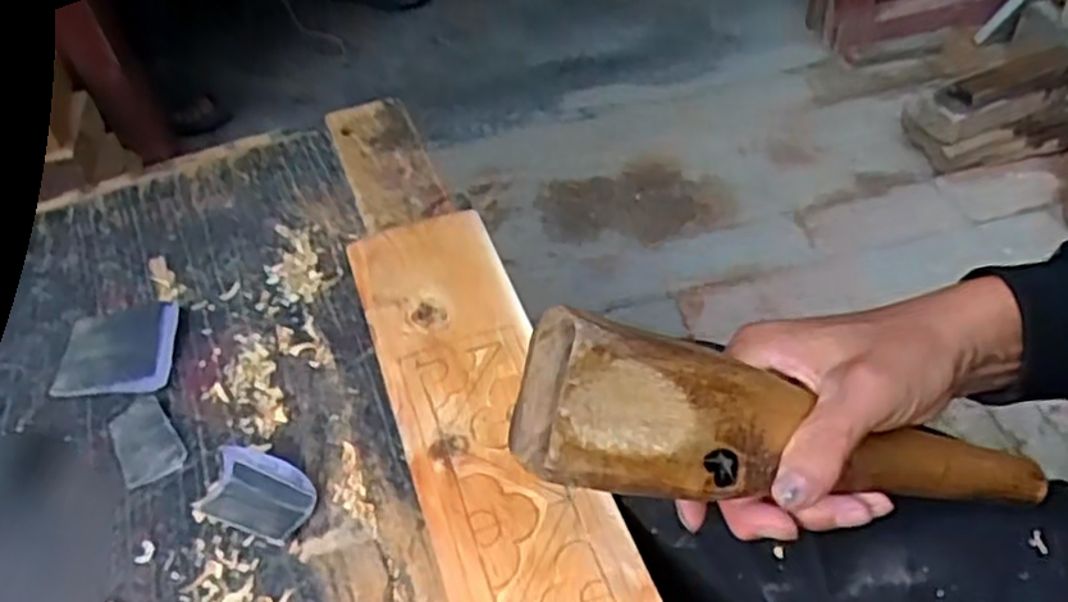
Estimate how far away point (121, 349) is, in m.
0.564
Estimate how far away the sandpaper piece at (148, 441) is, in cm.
51.1
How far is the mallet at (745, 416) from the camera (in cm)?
36.5
